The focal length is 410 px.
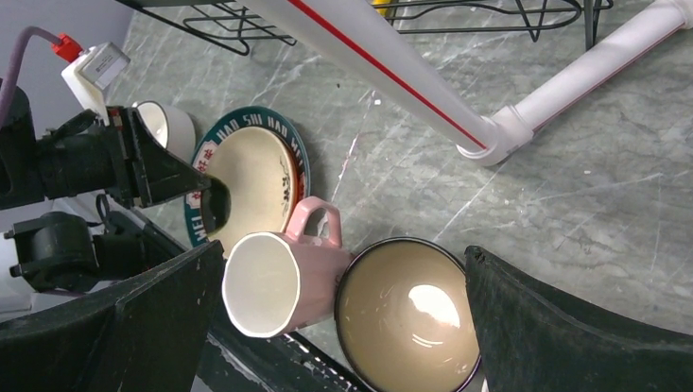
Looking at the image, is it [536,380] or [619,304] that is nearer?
[536,380]

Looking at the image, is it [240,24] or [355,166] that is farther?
[240,24]

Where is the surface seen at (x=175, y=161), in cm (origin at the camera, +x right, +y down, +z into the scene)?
(-18.2, -3.7, 44.1)

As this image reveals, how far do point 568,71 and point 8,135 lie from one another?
16.56 inches

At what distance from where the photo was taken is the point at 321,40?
0.445 feet

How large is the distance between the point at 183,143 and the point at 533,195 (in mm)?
418

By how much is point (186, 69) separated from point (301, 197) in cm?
30.5

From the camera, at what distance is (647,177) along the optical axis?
0.288 meters

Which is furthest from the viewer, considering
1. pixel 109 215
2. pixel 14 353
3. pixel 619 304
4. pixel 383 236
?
pixel 109 215

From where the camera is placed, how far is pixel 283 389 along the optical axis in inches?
17.17

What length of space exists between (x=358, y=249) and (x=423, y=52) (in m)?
0.203

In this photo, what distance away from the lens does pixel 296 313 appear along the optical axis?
30.3 centimetres

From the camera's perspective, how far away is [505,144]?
0.313m

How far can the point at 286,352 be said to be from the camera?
441 mm

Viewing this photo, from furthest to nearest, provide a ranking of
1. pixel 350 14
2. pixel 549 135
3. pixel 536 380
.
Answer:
pixel 549 135, pixel 350 14, pixel 536 380

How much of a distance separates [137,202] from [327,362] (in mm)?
248

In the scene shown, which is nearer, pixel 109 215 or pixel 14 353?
pixel 14 353

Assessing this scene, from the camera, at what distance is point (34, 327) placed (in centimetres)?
7.4

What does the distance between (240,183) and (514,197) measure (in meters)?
0.321

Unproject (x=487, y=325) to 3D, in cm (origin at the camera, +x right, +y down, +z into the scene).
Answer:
(4.2, 3.8, 11.9)

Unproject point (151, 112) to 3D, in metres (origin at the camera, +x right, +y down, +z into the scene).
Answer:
(-0.256, -0.109, 0.544)

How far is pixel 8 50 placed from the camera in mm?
629

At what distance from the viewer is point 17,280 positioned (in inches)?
17.97
